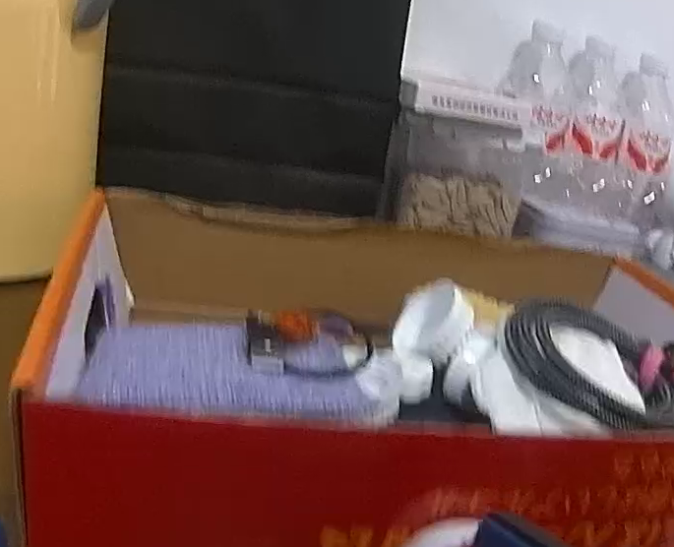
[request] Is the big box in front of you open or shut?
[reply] Open
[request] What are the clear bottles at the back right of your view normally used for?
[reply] They are normally used for holding drinks such as water.
[request] depth check: the red cardboard box at pixel (403, 485) vs the spot at (432, 327), which is farther
Use a full sentence.
[reply] When the red cardboard box at pixel (403, 485) and the spot at (432, 327) are compared by camera distance, the farther is the spot at (432, 327).
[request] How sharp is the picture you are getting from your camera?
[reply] The picture is somewhat blurry, with soft edges and little fine detail.
[request] the depth at the purple knitted cloth at pixel (207, 362)? Use a full sentence.
[reply] The depth of the purple knitted cloth at pixel (207, 362) is 26.3 cm.
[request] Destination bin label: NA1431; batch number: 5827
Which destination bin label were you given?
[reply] The destination bin label is NA1431.
[request] whats closer to the camera the spot at pixel (1, 72) or the spot at pixel (257, 24)
Use a full sentence.
[reply] Between the spot at pixel (1, 72) and the spot at pixel (257, 24), the one closer to the camera is the spot at pixel (1, 72).
